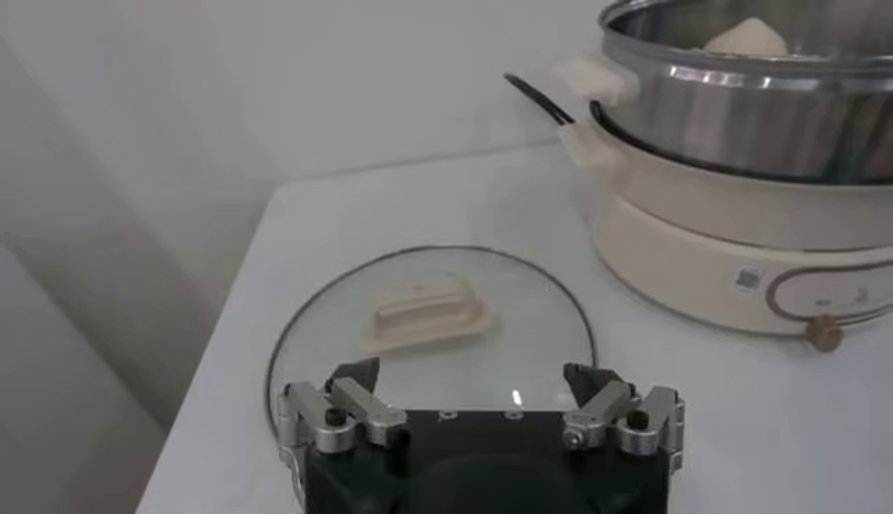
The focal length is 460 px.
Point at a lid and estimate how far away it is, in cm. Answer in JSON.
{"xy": [472, 326], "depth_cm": 37.5}
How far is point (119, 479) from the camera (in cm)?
67.0
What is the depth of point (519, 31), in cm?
59.0
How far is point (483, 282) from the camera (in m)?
0.448
